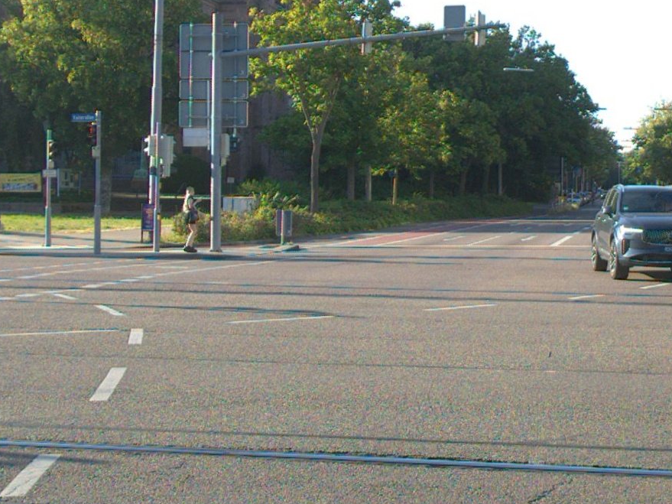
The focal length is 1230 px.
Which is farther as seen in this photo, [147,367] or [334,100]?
[334,100]

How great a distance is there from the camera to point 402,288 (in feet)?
65.6

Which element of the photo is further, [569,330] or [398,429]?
[569,330]

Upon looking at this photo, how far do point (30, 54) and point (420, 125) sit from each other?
22990 mm

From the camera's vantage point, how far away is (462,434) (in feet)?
25.4

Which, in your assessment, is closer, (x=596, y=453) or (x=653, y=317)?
(x=596, y=453)

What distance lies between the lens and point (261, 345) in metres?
11.9

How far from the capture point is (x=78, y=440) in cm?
777

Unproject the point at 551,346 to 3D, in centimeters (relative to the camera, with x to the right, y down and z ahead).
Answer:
(209, 88, 1193)

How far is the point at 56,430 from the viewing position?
8024 mm

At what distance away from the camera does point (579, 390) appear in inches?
360

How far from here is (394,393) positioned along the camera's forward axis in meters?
9.11

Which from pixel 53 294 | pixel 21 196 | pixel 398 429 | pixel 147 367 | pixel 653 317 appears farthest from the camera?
pixel 21 196

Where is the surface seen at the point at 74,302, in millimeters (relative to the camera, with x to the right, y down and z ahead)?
(-3434, 622, 16844)

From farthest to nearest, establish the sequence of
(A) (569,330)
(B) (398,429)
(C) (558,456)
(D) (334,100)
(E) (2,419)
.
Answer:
(D) (334,100) → (A) (569,330) → (E) (2,419) → (B) (398,429) → (C) (558,456)

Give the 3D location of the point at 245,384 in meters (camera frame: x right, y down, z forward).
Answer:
(-0.69, 0.96, 9.61)

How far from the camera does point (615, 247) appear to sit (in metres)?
23.0

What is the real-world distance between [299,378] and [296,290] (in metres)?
9.75

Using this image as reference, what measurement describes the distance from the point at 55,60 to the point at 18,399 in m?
68.4

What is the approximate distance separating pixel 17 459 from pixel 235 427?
139cm

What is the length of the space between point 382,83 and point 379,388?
54679 millimetres

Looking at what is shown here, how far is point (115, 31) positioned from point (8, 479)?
59.6 metres

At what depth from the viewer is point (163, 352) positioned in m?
11.3
